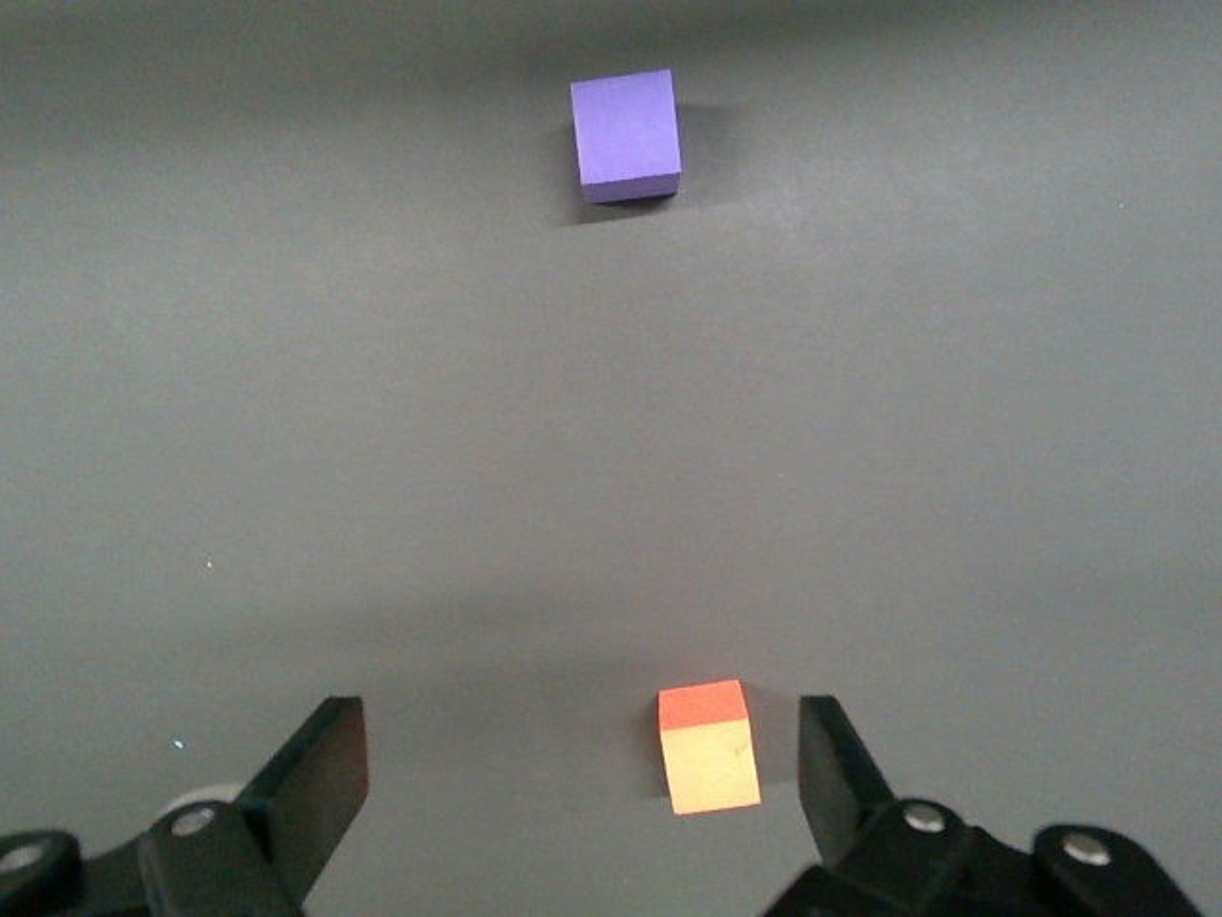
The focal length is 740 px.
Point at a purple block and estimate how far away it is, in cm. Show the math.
Pixel: (625, 123)
Edge pixels: (578, 142), (677, 131)
Size in pixels = √((677 − 578)² + (142 − 131)²) = 100 px
True size ≈ 6.0 cm
Depth = focal length × true size ÷ size in pixels = 740 × 6.0 ÷ 100 = 44.4 cm
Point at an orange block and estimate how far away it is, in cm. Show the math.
Pixel: (701, 717)
Edge pixels: (698, 686), (717, 809)
Size in pixels = √((717 − 698)² + (809 − 686)²) = 124 px
True size ≈ 8.2 cm
Depth = focal length × true size ÷ size in pixels = 740 × 8.2 ÷ 124 = 48.9 cm
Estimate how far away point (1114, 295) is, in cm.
49.7
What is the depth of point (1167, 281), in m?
0.495
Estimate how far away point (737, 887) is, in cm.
57.6
